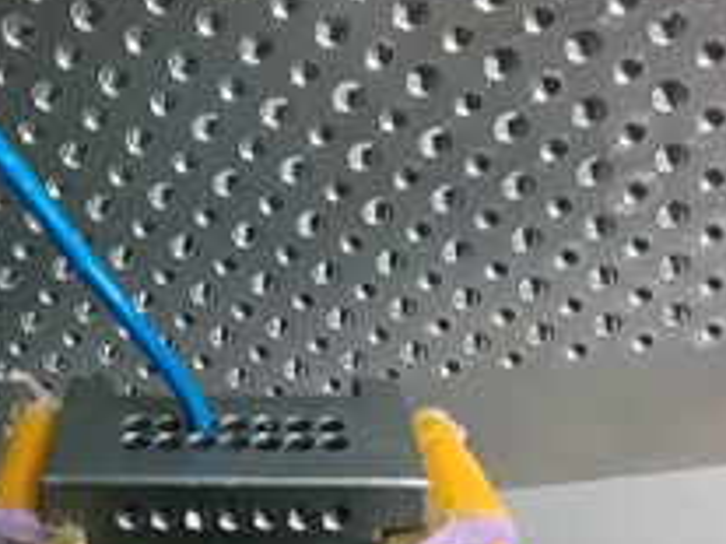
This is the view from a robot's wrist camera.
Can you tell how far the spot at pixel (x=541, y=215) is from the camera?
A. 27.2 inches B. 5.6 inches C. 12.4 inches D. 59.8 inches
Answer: C
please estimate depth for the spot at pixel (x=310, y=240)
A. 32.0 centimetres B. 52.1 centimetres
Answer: A
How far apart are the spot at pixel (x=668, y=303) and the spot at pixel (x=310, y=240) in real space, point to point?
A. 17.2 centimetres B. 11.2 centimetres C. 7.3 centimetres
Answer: B
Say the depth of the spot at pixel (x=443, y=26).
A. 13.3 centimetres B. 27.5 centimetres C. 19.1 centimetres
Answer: B
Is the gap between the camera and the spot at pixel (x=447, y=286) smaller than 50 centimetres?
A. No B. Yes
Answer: B
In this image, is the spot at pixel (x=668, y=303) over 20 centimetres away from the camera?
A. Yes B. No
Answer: A
